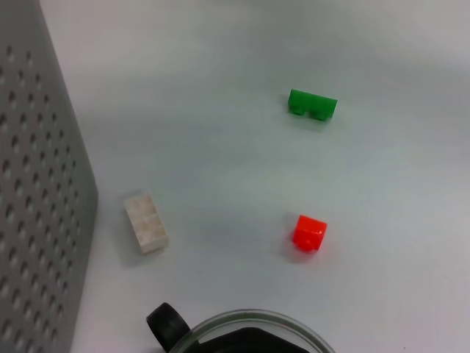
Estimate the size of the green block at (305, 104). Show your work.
Real size ≈ 3.1 cm
Opposite edges: (288, 100), (333, 111)
Apparent size = sqrt((333 - 288)^2 + (111 - 100)^2) = 46 px
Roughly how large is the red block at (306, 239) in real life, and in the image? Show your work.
Real size ≈ 1.9 cm
Opposite edges: (303, 251), (314, 219)
Apparent size = sqrt((314 - 303)^2 + (251 - 219)^2) = 34 px
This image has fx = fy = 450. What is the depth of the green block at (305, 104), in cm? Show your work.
Distance = focal length * real size / apparent size = 450 * 3.1 / 46 = 30.3 cm
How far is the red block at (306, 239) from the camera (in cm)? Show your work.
Distance = focal length * real size / apparent size = 450 * 1.9 / 34 = 25.1 cm
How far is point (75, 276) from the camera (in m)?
0.21
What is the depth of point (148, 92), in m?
0.33
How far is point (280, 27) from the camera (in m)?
0.38
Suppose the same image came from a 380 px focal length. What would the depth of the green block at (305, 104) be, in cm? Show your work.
Distance = focal length * real size / apparent size = 380 * 3.1 / 46 = 25.6 cm
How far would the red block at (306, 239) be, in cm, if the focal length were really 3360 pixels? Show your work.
Distance = focal length * real size / apparent size = 3360 * 1.9 / 34 = 187.8 cm
